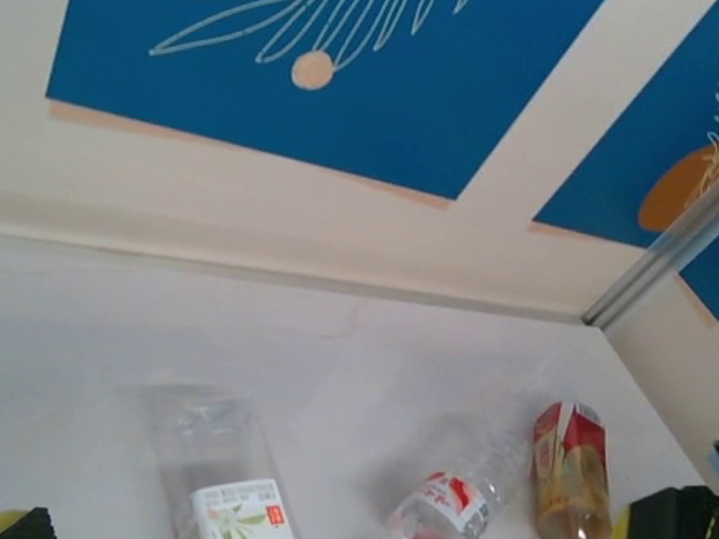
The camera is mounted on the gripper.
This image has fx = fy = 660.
Straight-line distance, the point at (75, 130) to the point at (254, 391)? Answer in cm. Just the number.
25.4
Looking at this photo, what's the depth of the point at (254, 391)? Answer in cm. Just the number.
55.9
Is the point at (75, 130) further back in the scene than the point at (696, 364)?
No
Which one is more distant from the lens: the point at (464, 27) or the point at (532, 264)?
point at (532, 264)
What's the camera's distance to the point at (222, 302)? Answer in cm. Just the number.
61.8
